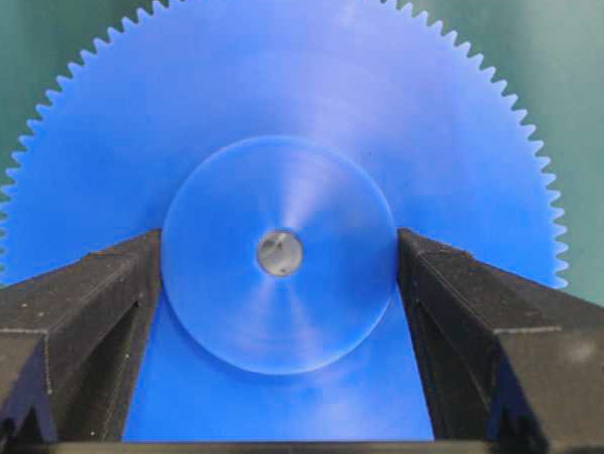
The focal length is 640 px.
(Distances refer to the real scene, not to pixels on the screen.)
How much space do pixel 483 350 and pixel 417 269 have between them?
0.038 m

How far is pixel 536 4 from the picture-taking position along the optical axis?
0.743 feet

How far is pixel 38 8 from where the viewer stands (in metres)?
0.244

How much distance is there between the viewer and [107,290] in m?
0.128

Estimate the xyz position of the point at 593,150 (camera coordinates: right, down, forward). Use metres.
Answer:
(0.107, -0.028, 0.234)

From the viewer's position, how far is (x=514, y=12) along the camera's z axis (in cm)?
22.8

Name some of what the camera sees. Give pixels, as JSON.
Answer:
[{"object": "large gear", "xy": [286, 118]}, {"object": "shaft", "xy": [280, 254]}]

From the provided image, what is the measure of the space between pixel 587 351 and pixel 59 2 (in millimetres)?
227

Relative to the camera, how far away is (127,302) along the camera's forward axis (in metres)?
0.141

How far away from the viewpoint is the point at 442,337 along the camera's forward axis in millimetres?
137

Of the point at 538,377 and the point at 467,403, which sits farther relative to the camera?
the point at 467,403

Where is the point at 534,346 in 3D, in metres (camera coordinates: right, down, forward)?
(0.034, 0.017, 0.093)

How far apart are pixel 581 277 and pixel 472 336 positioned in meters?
0.155

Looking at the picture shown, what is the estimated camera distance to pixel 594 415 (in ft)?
0.285

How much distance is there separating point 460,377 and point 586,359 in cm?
4.1

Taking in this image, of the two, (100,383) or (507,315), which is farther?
(100,383)

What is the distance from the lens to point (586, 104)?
0.231 metres

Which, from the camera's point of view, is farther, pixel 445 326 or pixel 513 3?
pixel 513 3
